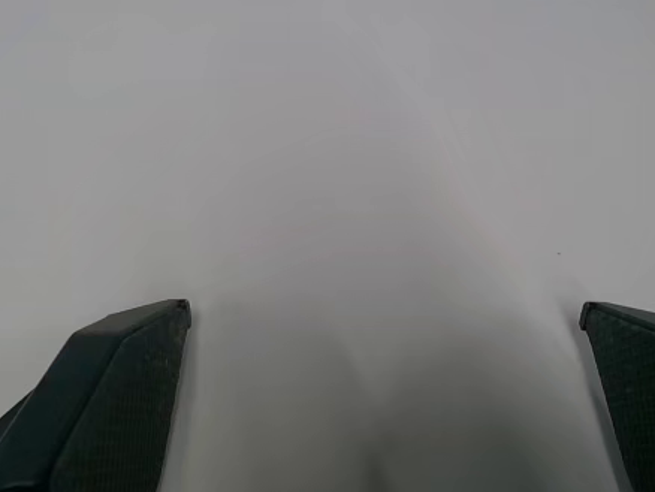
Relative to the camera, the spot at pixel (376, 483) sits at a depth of 0.089 m.
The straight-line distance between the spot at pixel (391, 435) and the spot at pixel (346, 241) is 0.042 m.
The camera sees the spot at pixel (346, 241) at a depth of 0.121 m.
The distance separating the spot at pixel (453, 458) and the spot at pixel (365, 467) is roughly 0.014 m.
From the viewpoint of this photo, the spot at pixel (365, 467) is 0.091 m away.
